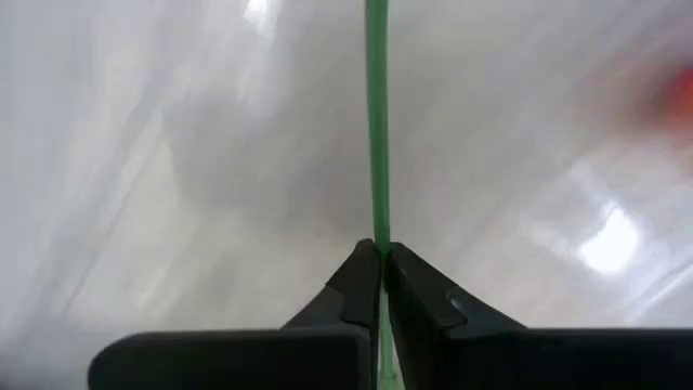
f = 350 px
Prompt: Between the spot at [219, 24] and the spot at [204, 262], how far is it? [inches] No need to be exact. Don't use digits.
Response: three inches

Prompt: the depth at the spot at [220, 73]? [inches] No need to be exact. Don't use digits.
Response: four inches

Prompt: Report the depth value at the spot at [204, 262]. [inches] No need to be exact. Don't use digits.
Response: five inches

